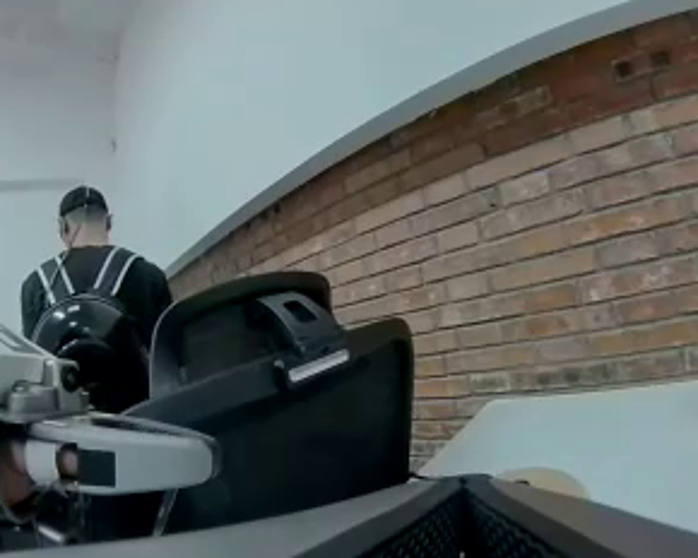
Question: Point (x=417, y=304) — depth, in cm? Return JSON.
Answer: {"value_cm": 92.2}

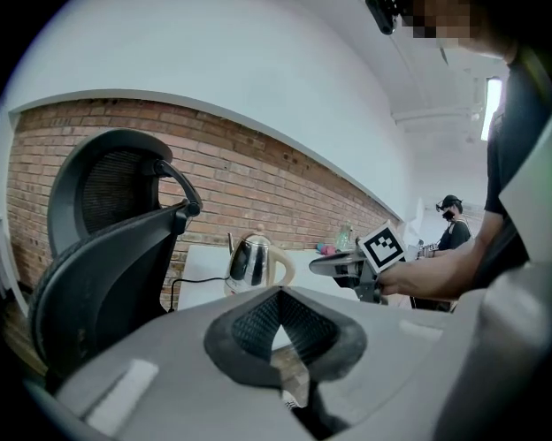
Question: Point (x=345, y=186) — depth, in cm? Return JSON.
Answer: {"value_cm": 117.7}

